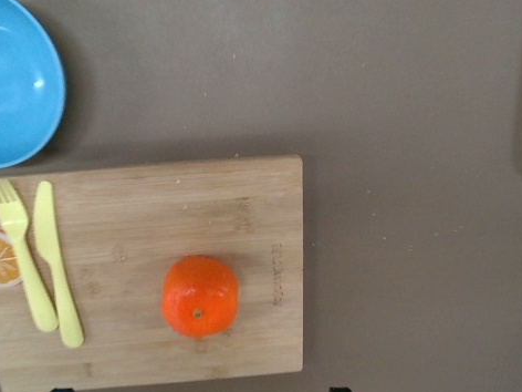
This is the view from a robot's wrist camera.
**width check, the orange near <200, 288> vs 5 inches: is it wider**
nope

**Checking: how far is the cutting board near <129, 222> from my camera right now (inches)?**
approx. 15.9 inches

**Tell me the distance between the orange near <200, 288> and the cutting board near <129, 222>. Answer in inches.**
approx. 3.8 inches

